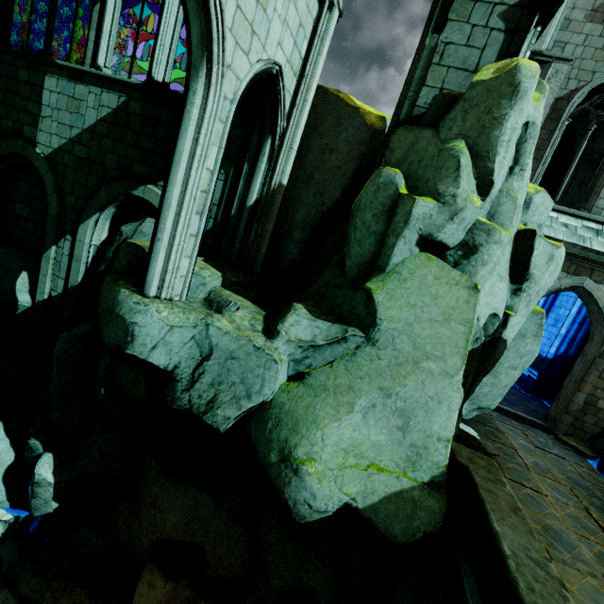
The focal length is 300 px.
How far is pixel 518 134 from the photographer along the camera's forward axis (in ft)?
18.2

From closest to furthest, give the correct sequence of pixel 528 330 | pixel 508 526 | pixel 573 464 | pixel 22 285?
pixel 508 526 → pixel 528 330 → pixel 573 464 → pixel 22 285

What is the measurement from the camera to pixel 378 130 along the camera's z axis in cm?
805

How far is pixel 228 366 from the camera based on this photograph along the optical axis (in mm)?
5445

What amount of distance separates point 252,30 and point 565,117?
11163 mm

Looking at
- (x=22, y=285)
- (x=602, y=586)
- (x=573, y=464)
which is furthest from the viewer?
(x=22, y=285)

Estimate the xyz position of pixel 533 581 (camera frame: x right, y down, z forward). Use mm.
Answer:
(2865, 3460, 3734)

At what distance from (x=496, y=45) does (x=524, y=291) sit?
5.17 metres

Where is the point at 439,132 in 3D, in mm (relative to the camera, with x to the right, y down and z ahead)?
(2494, -3076, 5484)

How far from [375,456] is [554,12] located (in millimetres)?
8877

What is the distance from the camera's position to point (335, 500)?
4.59 meters

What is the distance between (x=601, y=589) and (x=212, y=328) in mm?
7580

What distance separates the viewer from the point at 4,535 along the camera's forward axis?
29.5 feet

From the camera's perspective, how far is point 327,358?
5332 mm

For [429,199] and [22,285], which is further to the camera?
[22,285]

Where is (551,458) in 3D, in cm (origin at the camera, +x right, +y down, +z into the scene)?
(750, 469, 907)

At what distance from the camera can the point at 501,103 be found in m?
4.94

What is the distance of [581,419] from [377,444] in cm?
1062

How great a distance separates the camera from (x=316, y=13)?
704cm

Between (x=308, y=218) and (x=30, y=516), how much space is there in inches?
478

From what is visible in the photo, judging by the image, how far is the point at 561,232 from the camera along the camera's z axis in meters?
10.1

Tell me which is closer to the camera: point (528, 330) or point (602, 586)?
point (602, 586)

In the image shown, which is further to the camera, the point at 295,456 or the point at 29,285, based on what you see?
the point at 29,285
